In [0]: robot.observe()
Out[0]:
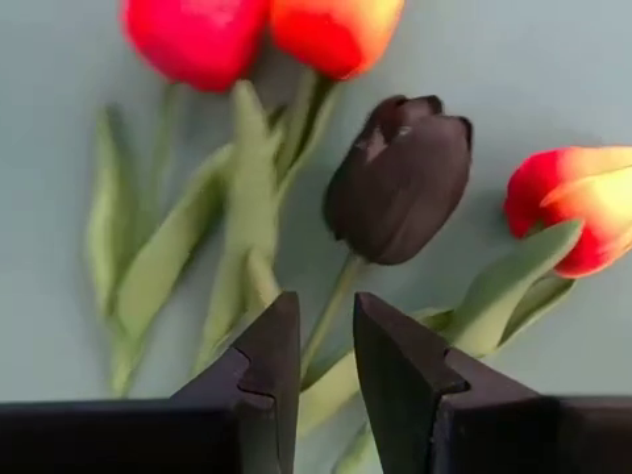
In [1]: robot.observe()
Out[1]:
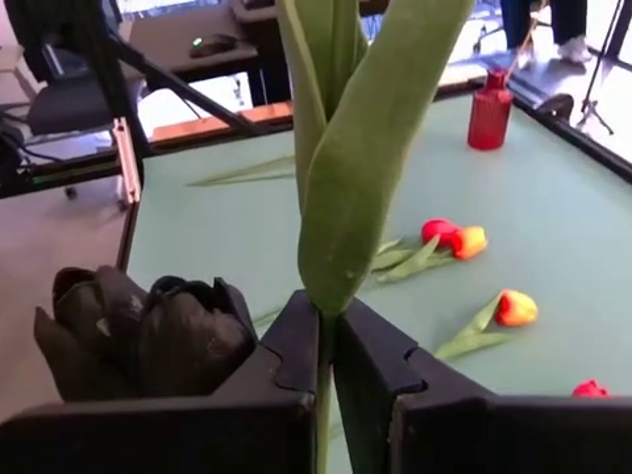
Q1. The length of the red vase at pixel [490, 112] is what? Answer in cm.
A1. Approx. 13.0 centimeters.

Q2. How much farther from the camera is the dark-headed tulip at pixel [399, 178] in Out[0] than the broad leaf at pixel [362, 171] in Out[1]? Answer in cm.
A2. 2.8 centimeters.

